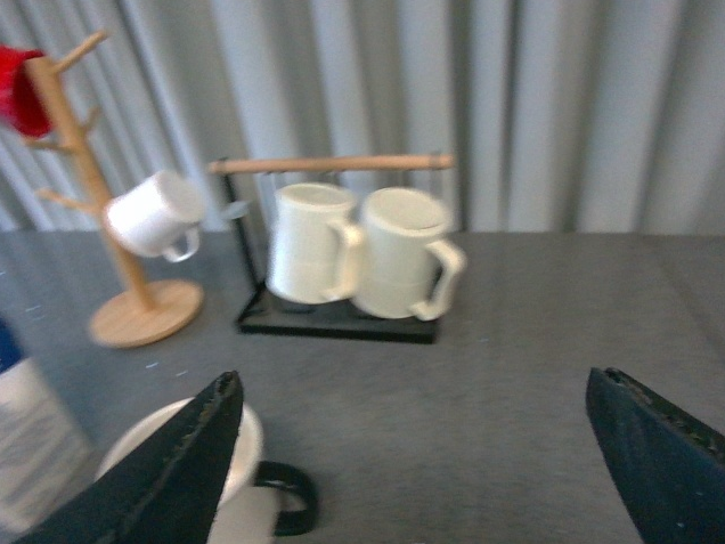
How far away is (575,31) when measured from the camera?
51.2cm

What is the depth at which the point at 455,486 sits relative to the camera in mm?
329

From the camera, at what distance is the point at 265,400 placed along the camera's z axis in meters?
0.421

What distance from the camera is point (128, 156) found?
70.2cm

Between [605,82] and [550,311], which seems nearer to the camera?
[550,311]

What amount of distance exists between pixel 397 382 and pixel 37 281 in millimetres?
583

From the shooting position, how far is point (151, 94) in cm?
63.8

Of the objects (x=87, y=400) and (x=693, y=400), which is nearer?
(x=693, y=400)

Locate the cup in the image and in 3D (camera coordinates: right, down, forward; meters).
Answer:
(254, 490), at (-0.066, 0.133, 0.273)

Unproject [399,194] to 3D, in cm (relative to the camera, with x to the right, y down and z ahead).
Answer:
(3.3, -6.8, 40.3)

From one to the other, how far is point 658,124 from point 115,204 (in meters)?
0.638

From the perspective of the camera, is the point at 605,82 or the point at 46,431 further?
the point at 605,82

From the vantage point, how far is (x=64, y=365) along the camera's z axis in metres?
0.502

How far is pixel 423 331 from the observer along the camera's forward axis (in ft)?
1.517

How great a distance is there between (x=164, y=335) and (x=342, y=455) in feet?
0.895

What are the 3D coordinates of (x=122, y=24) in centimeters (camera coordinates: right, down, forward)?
(-31.1, -32.0, 58.7)

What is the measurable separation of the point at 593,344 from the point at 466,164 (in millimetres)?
305

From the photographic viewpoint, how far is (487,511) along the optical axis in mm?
311
